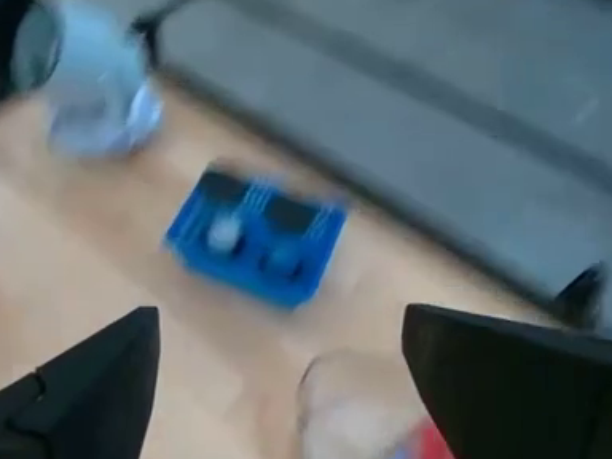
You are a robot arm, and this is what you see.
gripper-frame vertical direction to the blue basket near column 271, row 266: down
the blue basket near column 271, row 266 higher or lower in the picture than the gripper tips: higher
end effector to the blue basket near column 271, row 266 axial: 39.4 cm
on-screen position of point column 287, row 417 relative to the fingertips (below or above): below
